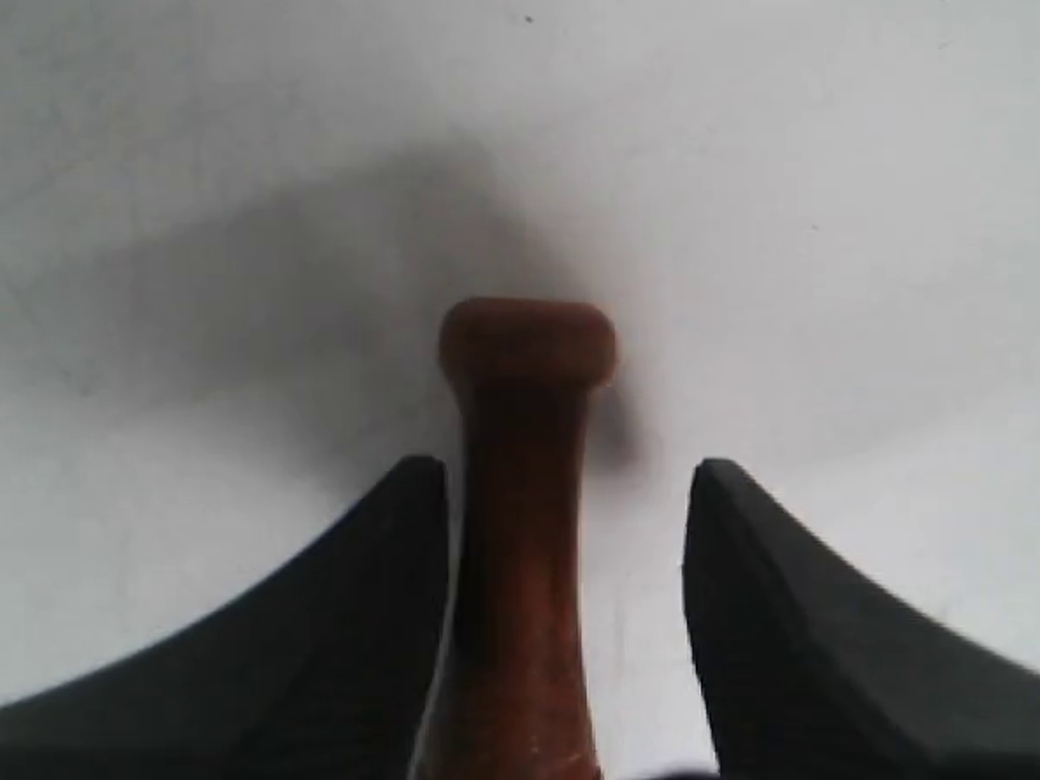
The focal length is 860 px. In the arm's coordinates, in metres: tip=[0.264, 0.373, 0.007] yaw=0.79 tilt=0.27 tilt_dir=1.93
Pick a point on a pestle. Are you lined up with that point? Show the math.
Pestle: at (520, 466)
Spot straight below the gripper: (568, 566)
Offset right in the picture ≈ -0.007 m
Offset up in the picture ≈ 0.016 m
Picture right, in the arm's axes = (cos(yaw), sin(yaw)) = (cos(0.79), sin(0.79)) = (0.704, 0.710)
Picture up, in the arm's axes = (-sin(yaw), cos(yaw)) = (-0.710, 0.704)
Move = offset right · picture right + offset up · picture up = -0.007 · (0.704, 0.710) + 0.016 · (-0.710, 0.704) = (-0.016, 0.006) m
Goal = tip + move = (0.264, 0.373) + (-0.016, 0.006) = (0.248, 0.379) m
Length of the move = √((-0.016)² + 0.006²) = 0.017 m
Lined up (within 0.02 m)? 0.017 < 0.02, so yes
